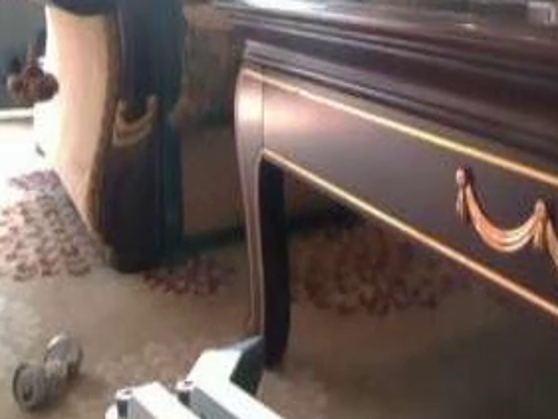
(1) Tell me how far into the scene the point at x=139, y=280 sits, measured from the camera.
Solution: 1.54 m
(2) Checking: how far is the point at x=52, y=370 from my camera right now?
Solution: 1.14 m
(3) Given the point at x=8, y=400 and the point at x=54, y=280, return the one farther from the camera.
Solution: the point at x=54, y=280
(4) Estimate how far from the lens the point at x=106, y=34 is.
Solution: 1.49 m
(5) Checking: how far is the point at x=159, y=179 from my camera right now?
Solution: 1.57 m
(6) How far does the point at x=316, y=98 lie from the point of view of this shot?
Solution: 0.96 m
